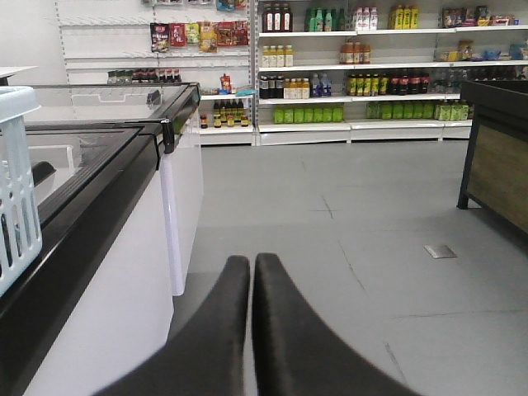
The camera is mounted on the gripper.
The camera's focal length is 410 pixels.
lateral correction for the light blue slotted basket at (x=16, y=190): Left.
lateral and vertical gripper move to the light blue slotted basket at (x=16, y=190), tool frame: Left: 19.3cm, then down: 6.1cm.
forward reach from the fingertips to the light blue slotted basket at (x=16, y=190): 21.6cm.
